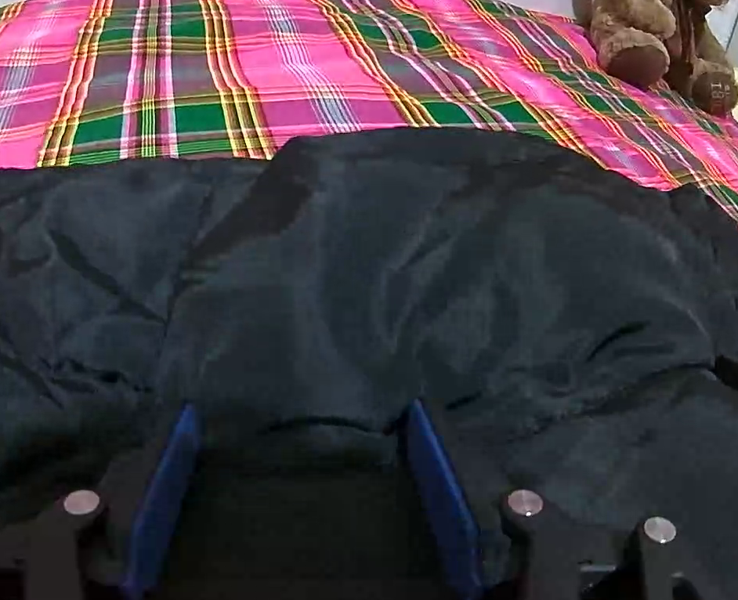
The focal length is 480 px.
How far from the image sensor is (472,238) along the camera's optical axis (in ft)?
0.46

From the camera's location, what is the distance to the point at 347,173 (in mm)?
145

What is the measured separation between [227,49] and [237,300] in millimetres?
386

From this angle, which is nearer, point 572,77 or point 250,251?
point 250,251

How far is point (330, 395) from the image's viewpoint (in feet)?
0.38

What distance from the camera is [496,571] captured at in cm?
6.9

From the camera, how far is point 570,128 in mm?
419

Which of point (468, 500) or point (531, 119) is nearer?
point (468, 500)

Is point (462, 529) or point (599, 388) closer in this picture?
point (462, 529)

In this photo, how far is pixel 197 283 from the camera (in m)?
0.12

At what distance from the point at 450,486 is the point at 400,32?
0.56 metres

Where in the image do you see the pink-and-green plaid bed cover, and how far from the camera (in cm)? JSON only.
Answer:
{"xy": [180, 60], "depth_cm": 38.2}

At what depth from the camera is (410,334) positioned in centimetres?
12.7

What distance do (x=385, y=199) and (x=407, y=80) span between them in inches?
13.30

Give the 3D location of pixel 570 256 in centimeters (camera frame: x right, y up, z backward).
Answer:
(6.4, 1.3, -14.2)

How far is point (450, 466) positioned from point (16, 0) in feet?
2.58

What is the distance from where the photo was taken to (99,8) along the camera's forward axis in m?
0.43

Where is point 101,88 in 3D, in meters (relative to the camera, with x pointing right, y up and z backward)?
(-0.220, 0.179, -0.332)
